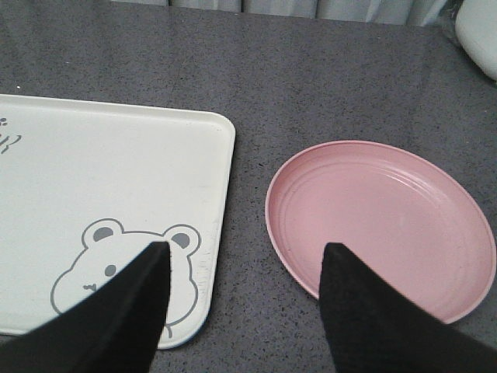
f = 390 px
For alignment with the pink plate at 380,218, is a left correction of the hand required? Answer yes or no. -> no
What distance along the pointing axis separates the jaws from the tray at 117,163 (m)? Leave out the unit. -> 0.283
How far does the hand have to reach forward to get level with the pink plate at 380,218 (m)? Leave out the unit. -> 0.226
